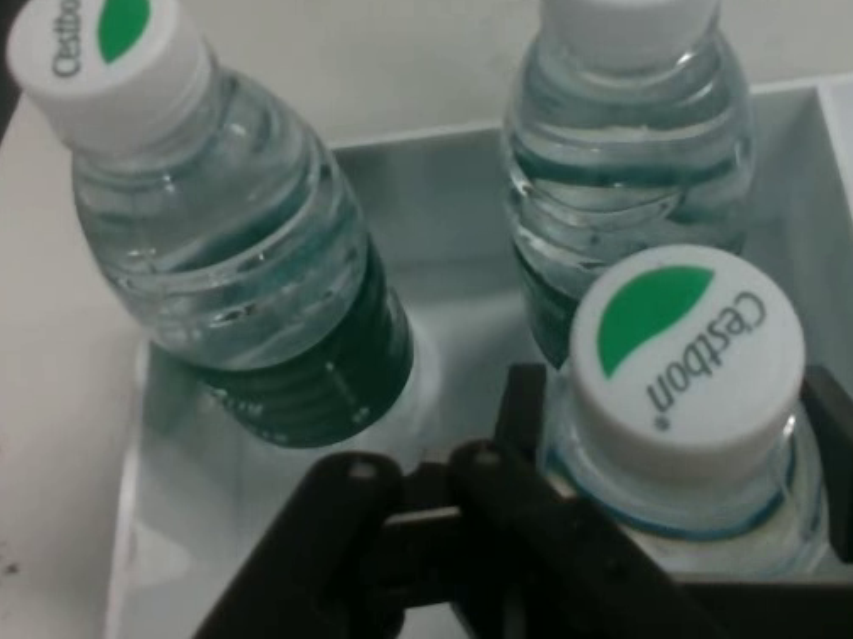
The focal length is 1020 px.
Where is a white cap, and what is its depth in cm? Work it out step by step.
Location: (105, 50)
Opposite edges: (41, 109), (179, 5)
Span in pixels = √((179 - 41)² + (109 - 5)²) = 173 px
Physical span ≈ 3.0 cm
Distance = focal length × physical span / span in pixels = 1020 × 3.0 / 173 = 17.7 cm
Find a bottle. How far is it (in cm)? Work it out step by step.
Location: (628, 156)
Opposite edges: (504, 129), (747, 104)
Span in pixels = √((747 - 504)² + (129 - 104)²) = 244 px
Physical span ≈ 5.3 cm
Distance = focal length × physical span / span in pixels = 1020 × 5.3 / 244 = 22.2 cm
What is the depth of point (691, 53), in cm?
19.1
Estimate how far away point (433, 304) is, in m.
0.359
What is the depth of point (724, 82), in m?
0.209
